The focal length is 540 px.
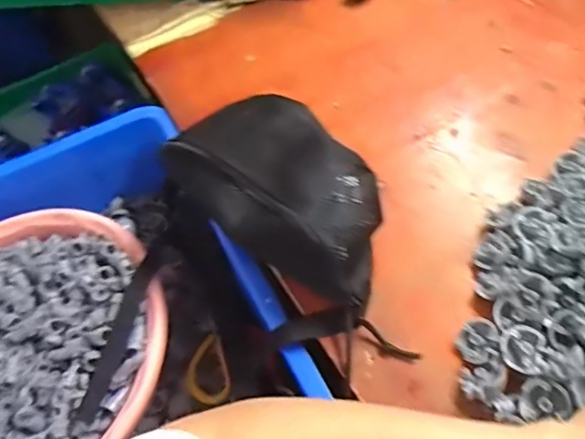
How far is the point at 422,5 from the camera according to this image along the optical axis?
2.472 feet

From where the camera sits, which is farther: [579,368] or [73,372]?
[73,372]

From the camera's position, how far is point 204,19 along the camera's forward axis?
0.793 meters

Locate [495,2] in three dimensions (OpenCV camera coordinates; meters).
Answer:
(0.292, -0.312, 0.737)

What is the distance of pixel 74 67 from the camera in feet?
4.391

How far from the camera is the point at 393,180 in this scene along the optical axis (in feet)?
1.909

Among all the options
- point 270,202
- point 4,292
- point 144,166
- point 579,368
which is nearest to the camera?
point 579,368

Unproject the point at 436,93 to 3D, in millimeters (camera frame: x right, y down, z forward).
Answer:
(180, -157, 653)

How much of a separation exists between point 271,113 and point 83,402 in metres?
0.349

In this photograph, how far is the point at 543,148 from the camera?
1.884 ft

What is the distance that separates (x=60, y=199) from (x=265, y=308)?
38.3cm

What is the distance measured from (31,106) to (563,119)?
1166mm

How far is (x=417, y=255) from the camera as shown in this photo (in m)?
0.535

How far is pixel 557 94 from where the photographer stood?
0.619 metres

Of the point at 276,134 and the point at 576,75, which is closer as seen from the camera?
the point at 276,134

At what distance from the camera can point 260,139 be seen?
526 mm

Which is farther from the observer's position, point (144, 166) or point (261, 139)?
point (144, 166)

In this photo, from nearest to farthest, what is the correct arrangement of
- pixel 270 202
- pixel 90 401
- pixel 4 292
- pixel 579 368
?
pixel 579 368 < pixel 270 202 < pixel 90 401 < pixel 4 292

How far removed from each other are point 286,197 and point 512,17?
0.460 m

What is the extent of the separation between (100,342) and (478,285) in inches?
15.78

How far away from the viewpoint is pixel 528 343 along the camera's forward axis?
17.20 inches

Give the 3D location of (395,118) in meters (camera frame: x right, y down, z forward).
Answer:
(0.123, -0.121, 0.632)

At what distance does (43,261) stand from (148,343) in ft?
0.580
